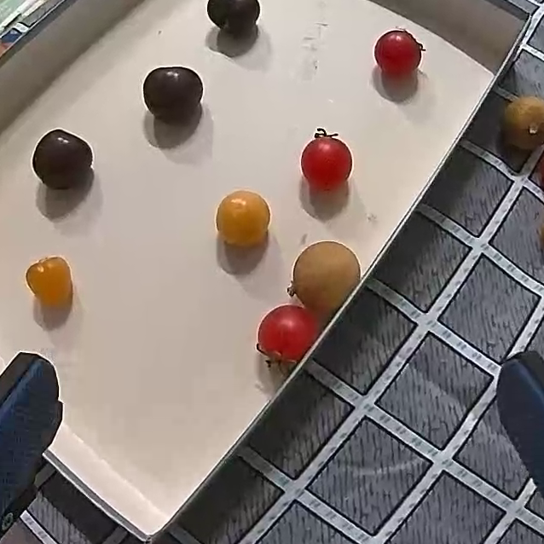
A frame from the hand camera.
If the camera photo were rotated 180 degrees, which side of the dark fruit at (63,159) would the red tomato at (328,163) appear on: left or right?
left
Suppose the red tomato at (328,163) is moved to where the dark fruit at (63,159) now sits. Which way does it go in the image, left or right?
left
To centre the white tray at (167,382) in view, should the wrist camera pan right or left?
left
